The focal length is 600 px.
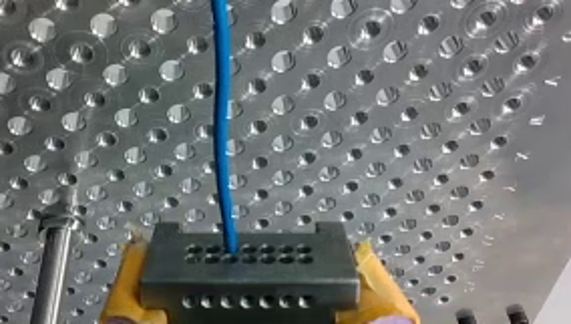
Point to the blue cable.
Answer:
[222,123]

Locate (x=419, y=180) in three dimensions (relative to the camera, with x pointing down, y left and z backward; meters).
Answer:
(0.008, -0.059, -0.276)

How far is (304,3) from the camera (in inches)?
8.10

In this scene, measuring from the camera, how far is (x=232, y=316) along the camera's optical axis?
117mm

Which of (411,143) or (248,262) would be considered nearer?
(248,262)

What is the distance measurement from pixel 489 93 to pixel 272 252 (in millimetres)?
154

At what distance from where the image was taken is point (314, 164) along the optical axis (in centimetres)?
26.0

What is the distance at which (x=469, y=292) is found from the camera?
347 millimetres

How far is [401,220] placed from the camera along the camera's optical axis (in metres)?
0.294

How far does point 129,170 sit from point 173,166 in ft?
0.061

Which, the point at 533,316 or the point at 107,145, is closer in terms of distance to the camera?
the point at 107,145

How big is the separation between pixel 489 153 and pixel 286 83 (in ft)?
0.327

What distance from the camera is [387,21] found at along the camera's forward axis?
0.707ft

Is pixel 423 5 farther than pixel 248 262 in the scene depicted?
Yes

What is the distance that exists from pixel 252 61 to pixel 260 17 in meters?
0.018

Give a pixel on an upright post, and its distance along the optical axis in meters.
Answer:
[53,292], 0.242 meters

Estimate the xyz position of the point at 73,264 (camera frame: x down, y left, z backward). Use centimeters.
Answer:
(5.0, 10.4, -28.9)

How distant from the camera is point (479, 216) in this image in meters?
0.299

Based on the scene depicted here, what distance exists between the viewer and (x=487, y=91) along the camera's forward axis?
0.244 meters
